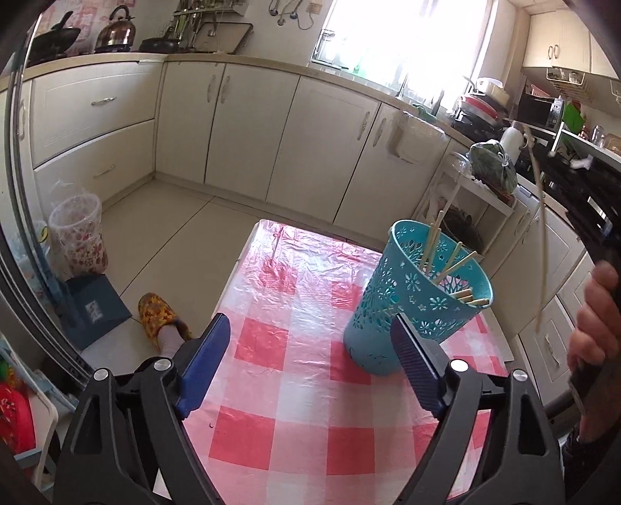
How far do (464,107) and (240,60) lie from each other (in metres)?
1.27

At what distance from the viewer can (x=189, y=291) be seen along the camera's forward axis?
2.538ft

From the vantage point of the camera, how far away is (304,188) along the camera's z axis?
116.0cm

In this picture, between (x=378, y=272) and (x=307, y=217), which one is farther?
(x=307, y=217)

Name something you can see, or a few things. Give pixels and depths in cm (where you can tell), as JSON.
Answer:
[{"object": "clear bin", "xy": [78, 237]}, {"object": "pink-checked tablecloth", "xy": [295, 350], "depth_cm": 26.2}, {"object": "teal perforated holder", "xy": [417, 303], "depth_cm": 18.6}]

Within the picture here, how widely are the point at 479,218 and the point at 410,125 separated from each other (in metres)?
0.65

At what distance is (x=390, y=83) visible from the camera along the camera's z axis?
4.042 feet

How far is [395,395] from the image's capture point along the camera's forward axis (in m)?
0.24

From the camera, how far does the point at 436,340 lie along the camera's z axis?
20.0 centimetres

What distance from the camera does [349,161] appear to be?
1.04 meters

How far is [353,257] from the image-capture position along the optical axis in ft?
1.44

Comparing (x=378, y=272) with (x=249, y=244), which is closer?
(x=378, y=272)

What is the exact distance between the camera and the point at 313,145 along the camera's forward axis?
1.02 metres

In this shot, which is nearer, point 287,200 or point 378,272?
point 378,272

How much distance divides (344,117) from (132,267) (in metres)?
1.08

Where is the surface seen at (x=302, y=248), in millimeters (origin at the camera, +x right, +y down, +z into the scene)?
(-11, -6, 410)

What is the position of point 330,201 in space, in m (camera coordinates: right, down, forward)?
(0.110, -0.253, 1.180)

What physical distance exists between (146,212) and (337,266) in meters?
1.06
